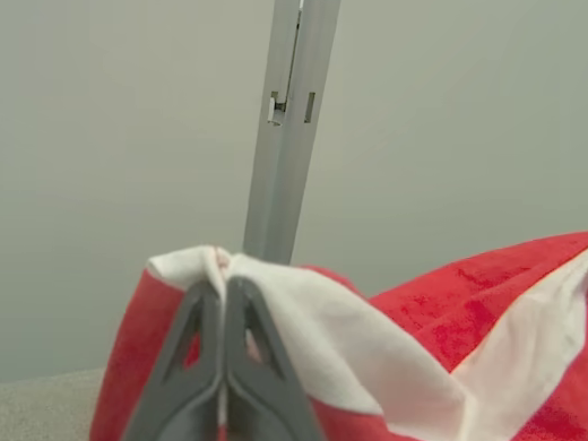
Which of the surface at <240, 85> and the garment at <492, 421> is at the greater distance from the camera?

surface at <240, 85>

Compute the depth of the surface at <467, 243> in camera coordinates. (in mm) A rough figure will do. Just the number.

819

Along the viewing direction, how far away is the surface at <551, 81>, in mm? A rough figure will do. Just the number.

773

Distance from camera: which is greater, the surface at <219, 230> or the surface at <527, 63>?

surface at <527, 63>

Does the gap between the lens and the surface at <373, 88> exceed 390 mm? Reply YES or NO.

YES.

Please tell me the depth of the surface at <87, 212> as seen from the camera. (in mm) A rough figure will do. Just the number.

549

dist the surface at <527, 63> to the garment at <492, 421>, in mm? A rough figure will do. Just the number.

654

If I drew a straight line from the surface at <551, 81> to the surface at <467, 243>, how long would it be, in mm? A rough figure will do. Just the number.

227

